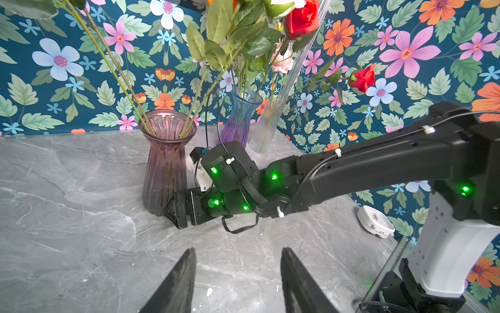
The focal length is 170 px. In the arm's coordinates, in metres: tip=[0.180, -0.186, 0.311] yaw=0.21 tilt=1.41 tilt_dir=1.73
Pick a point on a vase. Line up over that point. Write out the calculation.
Vase: at (165, 179)
Spot straight below the gripper: below the image
Offset right in the image: about -0.098 m
Offset up in the image: about 0.220 m
Image right, in the arm's axes = (cos(yaw), sin(yaw)) = (cos(0.21), sin(0.21)) = (0.978, 0.208)
Image up, in the arm's axes = (-sin(yaw), cos(yaw)) = (-0.208, 0.978)
Move = offset right * image right + offset up * image up = -0.098 * (0.978, 0.208) + 0.220 * (-0.208, 0.978) = (-0.142, 0.195) m
Target = tip + move = (0.180, -0.186) + (-0.142, 0.195) = (0.038, 0.009) m
Distance to move = sqrt((-0.142)^2 + 0.195^2) = 0.241 m
Lined up already (within 0.02 m)? 0.241 >= 0.02, so no
